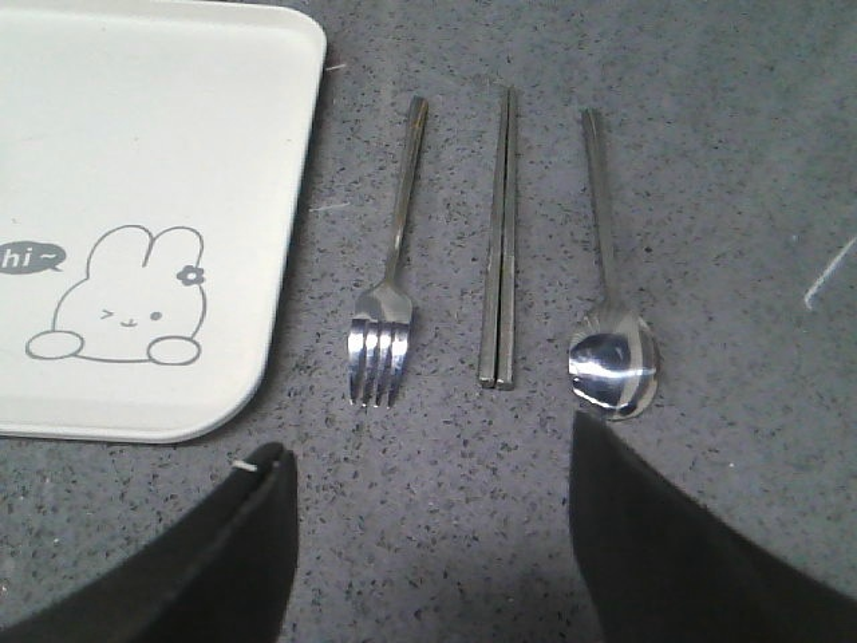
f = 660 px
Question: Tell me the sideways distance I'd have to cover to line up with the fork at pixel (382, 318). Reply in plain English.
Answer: Lining my fingers up with the fork takes a sideways move of 2.2 centimetres to the left.

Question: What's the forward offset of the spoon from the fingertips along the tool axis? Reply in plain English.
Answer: Measured along the approach axis, the fingertips are short of the spoon by 14.7 centimetres.

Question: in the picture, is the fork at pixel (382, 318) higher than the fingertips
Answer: Yes.

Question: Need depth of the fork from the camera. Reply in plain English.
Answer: The range from the camera to the fork is 27.5 centimetres.

